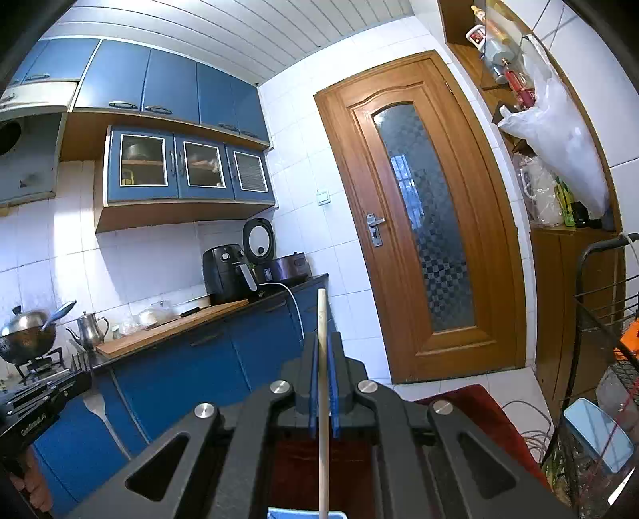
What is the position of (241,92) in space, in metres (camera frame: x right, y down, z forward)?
(-0.554, -1.305, 1.307)

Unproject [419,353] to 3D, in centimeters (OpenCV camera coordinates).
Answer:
(57.8, 44.1, 129.5)

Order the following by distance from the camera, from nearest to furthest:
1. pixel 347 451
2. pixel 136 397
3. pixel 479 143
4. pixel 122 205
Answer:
1. pixel 347 451
2. pixel 136 397
3. pixel 122 205
4. pixel 479 143

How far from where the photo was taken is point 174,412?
1.909 feet

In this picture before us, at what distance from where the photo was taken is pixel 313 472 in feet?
0.896

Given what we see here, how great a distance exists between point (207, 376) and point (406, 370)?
3.680ft

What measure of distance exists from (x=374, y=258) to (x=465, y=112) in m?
1.002

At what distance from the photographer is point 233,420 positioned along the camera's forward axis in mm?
65

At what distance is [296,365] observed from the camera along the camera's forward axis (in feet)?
0.320

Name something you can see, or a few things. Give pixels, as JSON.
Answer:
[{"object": "chopstick", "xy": [322, 359]}, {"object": "fork", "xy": [98, 403]}]

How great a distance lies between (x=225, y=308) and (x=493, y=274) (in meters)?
1.266

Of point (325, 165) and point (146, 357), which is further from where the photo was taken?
point (325, 165)

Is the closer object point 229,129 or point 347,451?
point 347,451

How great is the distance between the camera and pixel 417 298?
4.122ft

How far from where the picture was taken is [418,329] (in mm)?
1279

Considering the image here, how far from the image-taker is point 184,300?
120.0 cm

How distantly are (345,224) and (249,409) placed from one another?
4.532 feet

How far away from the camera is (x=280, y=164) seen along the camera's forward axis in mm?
1518
